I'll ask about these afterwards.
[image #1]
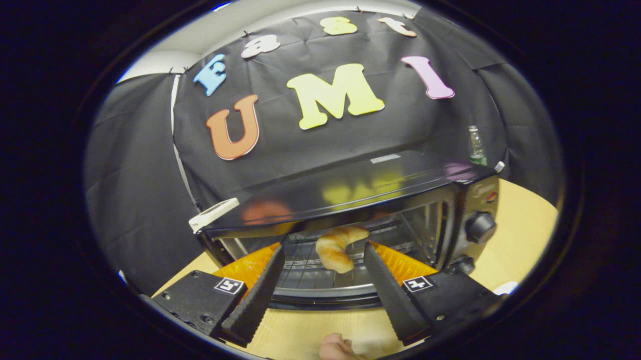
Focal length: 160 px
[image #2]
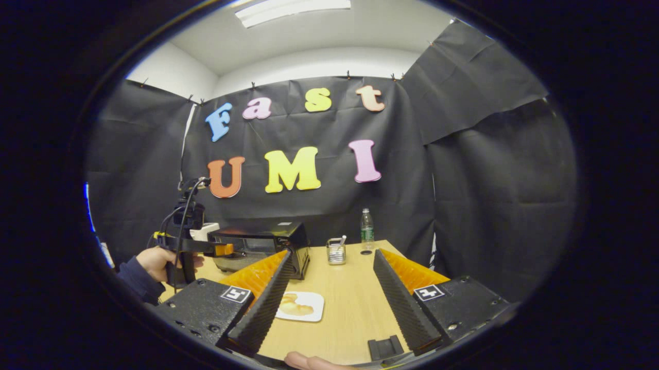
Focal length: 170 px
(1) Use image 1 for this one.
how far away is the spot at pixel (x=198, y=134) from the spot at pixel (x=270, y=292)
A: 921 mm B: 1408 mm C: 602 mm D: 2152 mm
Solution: A: 921 mm
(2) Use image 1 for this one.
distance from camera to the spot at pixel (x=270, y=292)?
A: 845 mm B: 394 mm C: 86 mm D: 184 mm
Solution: C: 86 mm
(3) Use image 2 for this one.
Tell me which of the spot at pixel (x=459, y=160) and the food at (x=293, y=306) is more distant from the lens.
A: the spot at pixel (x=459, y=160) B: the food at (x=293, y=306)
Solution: A: the spot at pixel (x=459, y=160)
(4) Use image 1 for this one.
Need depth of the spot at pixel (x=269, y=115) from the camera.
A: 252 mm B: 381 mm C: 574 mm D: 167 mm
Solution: C: 574 mm
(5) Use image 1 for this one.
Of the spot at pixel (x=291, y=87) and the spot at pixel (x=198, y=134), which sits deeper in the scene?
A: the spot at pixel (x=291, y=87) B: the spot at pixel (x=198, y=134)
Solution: B: the spot at pixel (x=198, y=134)
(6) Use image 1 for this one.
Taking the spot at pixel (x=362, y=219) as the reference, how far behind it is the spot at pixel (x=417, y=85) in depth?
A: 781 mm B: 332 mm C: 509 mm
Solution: B: 332 mm
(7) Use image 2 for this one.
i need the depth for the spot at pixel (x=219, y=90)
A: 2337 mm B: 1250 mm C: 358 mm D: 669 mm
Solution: B: 1250 mm
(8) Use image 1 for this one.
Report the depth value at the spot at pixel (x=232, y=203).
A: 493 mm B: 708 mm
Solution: A: 493 mm
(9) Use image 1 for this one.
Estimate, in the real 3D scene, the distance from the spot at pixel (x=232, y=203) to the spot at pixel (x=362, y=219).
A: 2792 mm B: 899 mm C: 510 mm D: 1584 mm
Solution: C: 510 mm
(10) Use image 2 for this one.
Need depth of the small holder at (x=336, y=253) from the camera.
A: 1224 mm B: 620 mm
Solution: B: 620 mm
